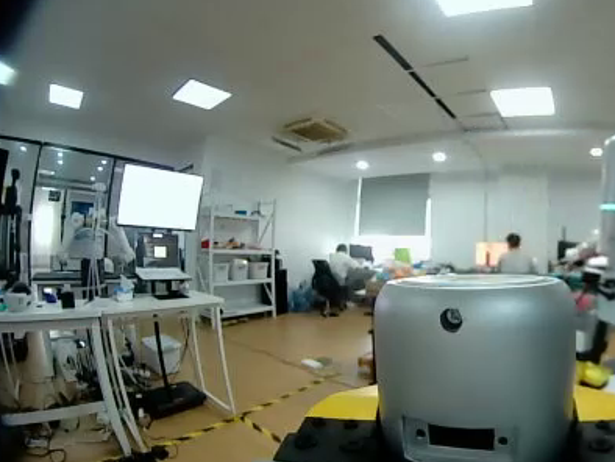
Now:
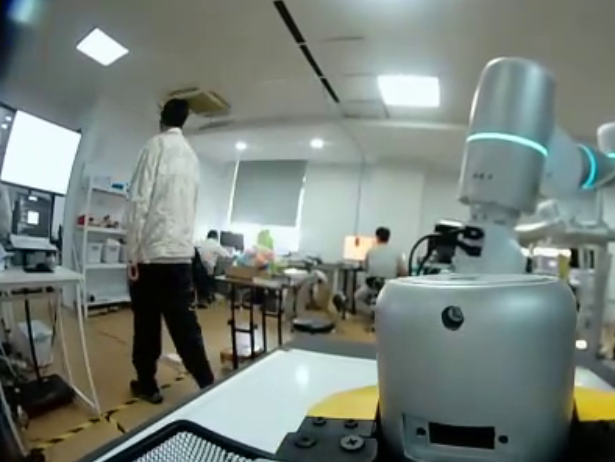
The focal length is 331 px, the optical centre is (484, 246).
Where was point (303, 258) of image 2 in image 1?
[435, 265]
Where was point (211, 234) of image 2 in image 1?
[340, 248]
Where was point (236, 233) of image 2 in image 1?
[365, 245]
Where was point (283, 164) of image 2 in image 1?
[406, 178]
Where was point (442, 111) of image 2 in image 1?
[559, 118]
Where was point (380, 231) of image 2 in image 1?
[510, 237]
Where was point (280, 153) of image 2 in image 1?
[402, 169]
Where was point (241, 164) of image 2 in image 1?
[364, 181]
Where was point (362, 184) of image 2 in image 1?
[488, 192]
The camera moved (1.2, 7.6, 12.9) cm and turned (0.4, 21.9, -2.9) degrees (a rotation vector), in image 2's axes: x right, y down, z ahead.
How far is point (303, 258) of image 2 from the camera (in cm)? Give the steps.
In image 1: (435, 265)
Lens distortion: too large to triangulate
Depth ≈ 436.1 cm
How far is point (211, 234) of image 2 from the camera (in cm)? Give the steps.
In image 1: (340, 248)
Lens distortion: too large to triangulate
Depth ≈ 384.8 cm
